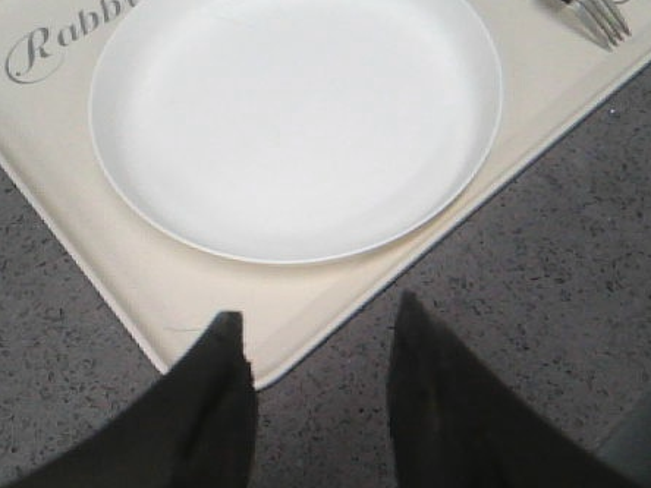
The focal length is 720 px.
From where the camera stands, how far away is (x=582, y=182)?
0.31 m

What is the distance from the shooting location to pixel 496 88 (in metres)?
0.32

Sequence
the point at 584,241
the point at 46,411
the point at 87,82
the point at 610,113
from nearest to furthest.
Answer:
the point at 46,411, the point at 584,241, the point at 610,113, the point at 87,82

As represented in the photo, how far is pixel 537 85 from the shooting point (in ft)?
1.10

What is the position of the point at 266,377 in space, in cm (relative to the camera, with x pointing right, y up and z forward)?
(-2.2, -5.0, 27.3)

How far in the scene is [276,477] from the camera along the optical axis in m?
0.26

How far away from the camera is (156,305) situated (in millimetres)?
294

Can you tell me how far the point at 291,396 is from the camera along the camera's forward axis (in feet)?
0.90

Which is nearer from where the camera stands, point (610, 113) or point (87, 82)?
point (610, 113)

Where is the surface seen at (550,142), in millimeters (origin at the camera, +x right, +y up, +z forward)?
(99, 44, 314)

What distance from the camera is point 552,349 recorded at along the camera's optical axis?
27.8cm

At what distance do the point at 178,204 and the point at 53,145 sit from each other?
0.07 meters

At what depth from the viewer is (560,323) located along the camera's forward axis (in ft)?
0.93

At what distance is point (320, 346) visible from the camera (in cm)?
28.3

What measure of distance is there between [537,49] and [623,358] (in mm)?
155

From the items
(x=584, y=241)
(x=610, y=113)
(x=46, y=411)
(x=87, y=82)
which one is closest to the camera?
(x=46, y=411)

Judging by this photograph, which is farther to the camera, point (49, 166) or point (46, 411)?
point (49, 166)

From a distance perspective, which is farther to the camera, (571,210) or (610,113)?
(610,113)

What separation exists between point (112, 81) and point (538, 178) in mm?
199

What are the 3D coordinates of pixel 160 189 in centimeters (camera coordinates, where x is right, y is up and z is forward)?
(-7.2, 2.4, 31.4)

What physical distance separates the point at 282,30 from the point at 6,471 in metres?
0.23

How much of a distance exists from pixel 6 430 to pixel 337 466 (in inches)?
4.89

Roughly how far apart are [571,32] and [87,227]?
247mm
